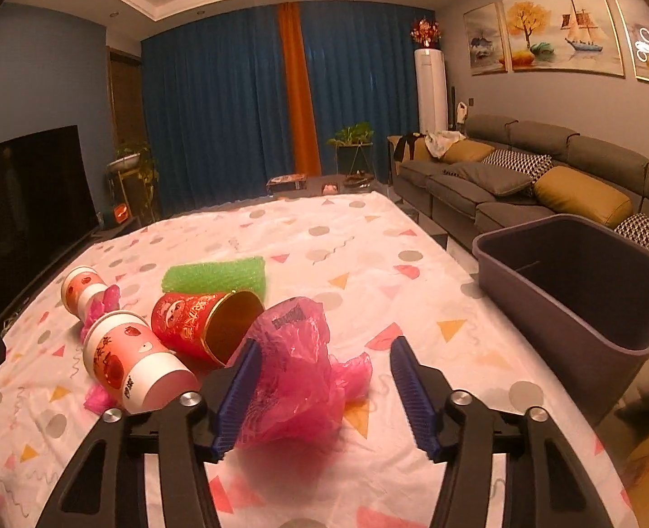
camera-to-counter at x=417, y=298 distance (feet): 0.9
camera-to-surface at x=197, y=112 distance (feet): 8.7
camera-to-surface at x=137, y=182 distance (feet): 6.2
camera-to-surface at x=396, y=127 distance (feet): 9.8
